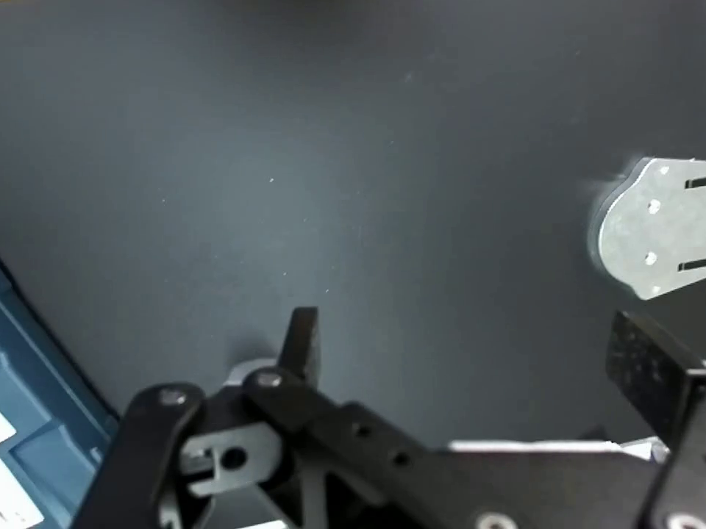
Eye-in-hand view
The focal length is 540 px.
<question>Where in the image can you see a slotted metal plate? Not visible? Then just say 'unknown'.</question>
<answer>(695, 221)</answer>
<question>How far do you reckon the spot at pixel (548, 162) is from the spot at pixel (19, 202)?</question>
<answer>0.598 metres</answer>
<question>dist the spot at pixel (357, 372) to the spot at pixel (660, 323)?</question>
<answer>0.443 metres</answer>
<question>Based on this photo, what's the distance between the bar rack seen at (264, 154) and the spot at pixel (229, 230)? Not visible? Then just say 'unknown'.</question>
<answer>unknown</answer>
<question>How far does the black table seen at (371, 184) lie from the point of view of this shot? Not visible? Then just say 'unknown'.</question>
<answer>0.630 metres</answer>
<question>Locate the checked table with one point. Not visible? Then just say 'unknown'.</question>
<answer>unknown</answer>
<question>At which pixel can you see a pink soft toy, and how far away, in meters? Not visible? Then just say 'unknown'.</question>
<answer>unknown</answer>
